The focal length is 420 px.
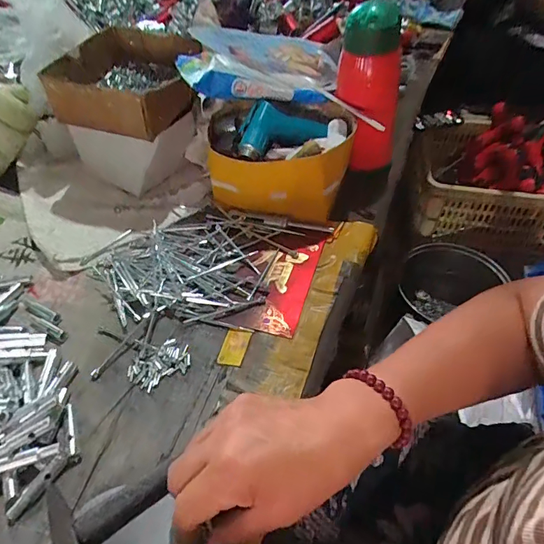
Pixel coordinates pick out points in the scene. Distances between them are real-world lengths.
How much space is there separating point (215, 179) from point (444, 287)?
3.053ft

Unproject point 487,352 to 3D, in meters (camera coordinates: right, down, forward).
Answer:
(0.173, 0.065, 0.334)

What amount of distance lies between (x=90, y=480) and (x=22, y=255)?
0.317 metres

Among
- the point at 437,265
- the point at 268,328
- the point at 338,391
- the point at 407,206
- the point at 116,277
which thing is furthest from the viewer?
the point at 407,206

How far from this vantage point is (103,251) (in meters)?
0.518

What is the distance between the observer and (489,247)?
1327 mm

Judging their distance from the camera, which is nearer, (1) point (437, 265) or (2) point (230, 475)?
(2) point (230, 475)

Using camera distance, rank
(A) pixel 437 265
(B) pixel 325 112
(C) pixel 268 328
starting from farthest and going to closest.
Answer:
(A) pixel 437 265, (B) pixel 325 112, (C) pixel 268 328

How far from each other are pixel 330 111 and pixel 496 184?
965 mm

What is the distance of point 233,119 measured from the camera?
55.1cm

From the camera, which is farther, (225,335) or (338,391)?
(225,335)

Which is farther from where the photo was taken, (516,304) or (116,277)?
(116,277)

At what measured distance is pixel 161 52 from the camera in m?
0.618

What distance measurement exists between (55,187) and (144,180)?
13.6 centimetres

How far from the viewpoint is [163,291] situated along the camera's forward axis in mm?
455

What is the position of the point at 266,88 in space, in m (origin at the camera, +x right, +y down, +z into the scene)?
(-0.007, -0.231, 0.523)

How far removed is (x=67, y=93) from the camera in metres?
0.509

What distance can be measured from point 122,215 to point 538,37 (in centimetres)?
160.3

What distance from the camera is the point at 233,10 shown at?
78.8cm

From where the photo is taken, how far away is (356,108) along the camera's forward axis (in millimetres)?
531

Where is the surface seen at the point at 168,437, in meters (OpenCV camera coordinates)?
(-0.089, 0.142, 0.357)

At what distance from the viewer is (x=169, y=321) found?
0.443 meters

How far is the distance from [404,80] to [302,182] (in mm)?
484
